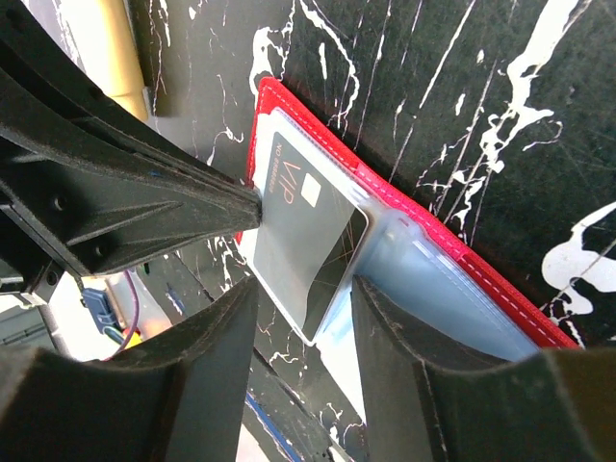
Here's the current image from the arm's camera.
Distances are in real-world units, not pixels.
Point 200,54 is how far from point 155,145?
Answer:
2.4 inches
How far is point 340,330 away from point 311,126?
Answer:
3.3 inches
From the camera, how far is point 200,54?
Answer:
7.3 inches
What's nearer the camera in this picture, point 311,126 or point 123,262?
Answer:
point 311,126
